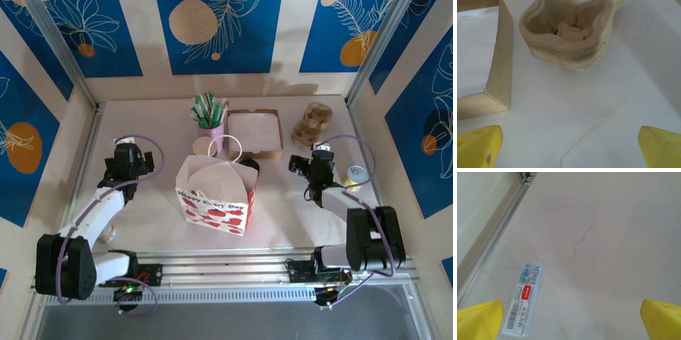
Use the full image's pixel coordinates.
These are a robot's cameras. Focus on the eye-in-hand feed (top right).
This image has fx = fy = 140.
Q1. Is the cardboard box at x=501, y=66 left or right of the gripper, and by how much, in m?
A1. My estimate is 0.096 metres to the left.

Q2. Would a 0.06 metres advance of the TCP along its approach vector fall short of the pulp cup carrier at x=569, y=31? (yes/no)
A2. Yes.

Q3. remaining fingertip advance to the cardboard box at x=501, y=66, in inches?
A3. About 4.4 inches.

